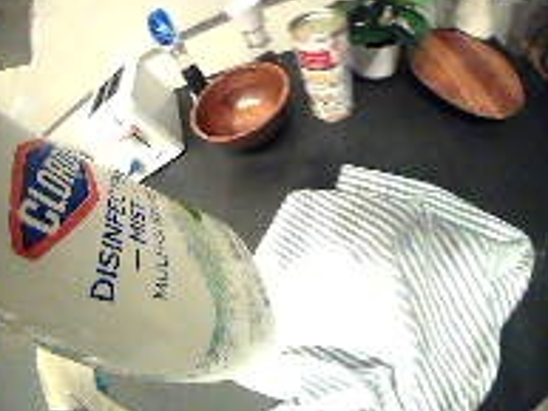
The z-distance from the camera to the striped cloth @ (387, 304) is 20.9 cm.
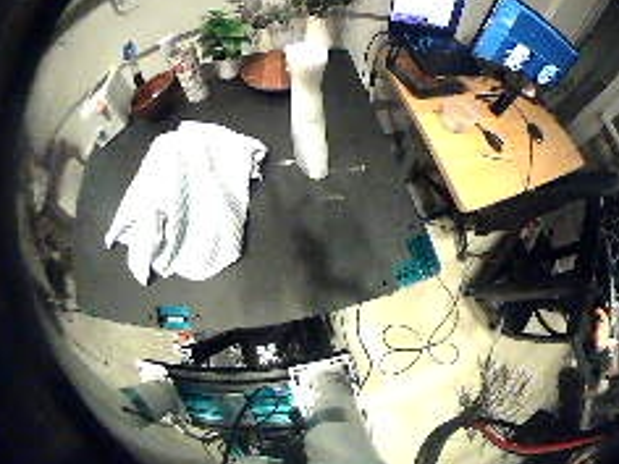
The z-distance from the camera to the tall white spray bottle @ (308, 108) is 26.1 cm.
